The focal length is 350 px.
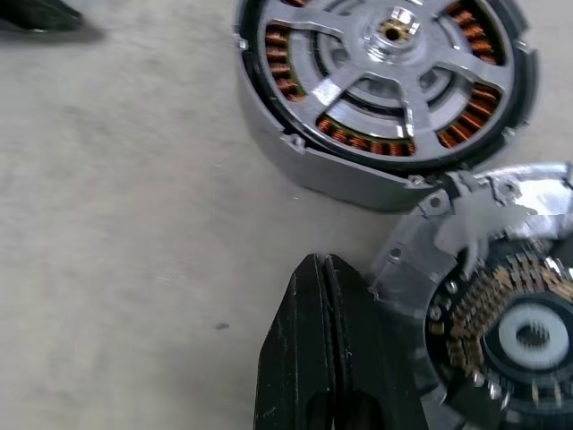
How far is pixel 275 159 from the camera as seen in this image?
107 mm

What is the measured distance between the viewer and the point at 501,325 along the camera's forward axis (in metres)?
0.076

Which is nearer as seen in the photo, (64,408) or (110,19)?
(64,408)

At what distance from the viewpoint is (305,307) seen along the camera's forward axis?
0.074m

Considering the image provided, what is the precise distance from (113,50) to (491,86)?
0.121 metres

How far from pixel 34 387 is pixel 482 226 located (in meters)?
0.114

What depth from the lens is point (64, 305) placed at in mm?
94

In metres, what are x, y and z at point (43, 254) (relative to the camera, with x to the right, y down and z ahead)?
(-0.066, 0.011, 0.097)

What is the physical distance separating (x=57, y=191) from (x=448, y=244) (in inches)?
4.21

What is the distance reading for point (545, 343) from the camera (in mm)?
74

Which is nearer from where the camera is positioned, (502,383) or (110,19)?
(502,383)

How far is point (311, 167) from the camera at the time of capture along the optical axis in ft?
0.314

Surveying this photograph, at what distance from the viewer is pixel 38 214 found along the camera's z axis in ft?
0.330

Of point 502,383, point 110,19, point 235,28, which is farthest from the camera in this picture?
point 110,19

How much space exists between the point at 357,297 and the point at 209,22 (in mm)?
110

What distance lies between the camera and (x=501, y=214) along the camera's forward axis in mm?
77

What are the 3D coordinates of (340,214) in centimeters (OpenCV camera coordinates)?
(1.8, 0.0, 10.8)

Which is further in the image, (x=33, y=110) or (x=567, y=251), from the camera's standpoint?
(x=33, y=110)

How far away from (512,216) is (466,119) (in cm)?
3.3

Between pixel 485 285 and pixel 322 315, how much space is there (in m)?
0.036

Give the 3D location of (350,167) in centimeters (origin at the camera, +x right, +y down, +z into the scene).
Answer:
(1.7, -1.2, 8.8)

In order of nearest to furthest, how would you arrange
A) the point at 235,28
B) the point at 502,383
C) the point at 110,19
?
the point at 502,383 < the point at 235,28 < the point at 110,19

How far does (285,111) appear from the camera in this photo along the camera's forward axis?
0.093 m
